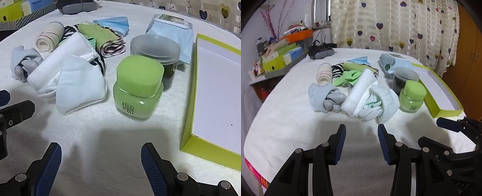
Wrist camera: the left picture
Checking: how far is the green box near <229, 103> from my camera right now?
Measured from the camera, the green box near <229, 103> is 8.2 inches away.
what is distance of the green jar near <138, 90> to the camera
From the viewpoint of this photo, the green jar near <138, 90> is 6.1 inches away.
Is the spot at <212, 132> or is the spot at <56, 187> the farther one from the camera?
Depth comparison of the spot at <212, 132> and the spot at <56, 187>: the farther is the spot at <212, 132>.
